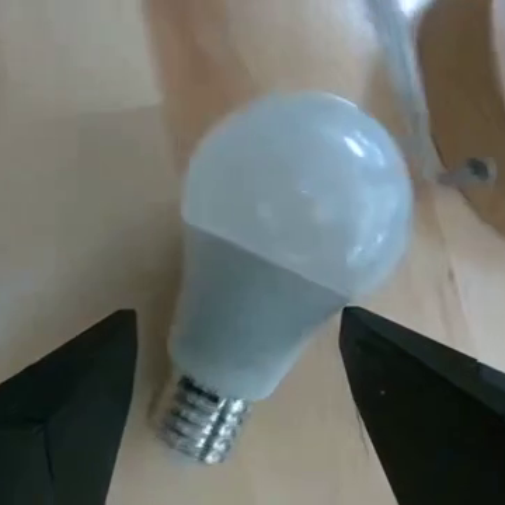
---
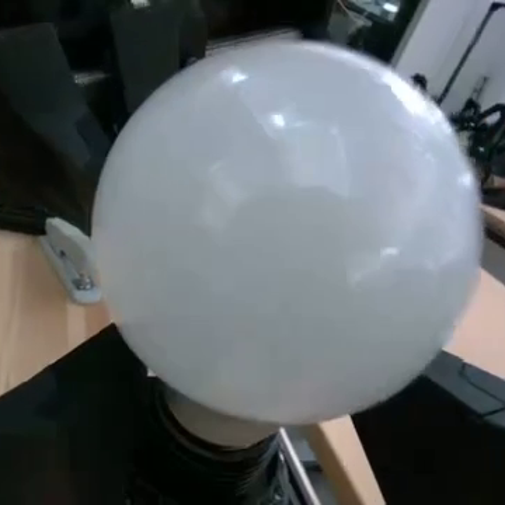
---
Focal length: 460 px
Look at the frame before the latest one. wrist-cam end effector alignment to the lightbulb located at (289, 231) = Right: 0.008 m, up: 0.022 m
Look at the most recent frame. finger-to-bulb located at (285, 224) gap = 0.055 m
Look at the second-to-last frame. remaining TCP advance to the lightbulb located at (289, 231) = 0.006 m
